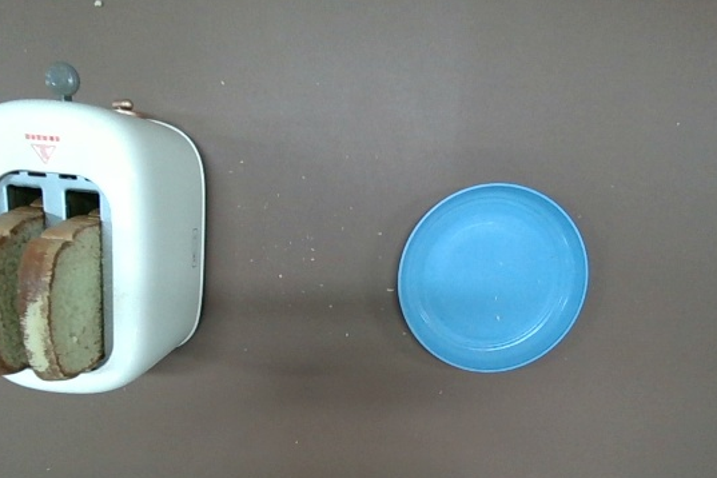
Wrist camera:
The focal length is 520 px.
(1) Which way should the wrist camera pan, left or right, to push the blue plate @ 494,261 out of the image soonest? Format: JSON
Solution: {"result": "left"}
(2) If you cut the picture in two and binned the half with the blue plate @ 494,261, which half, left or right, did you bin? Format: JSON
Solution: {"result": "right"}
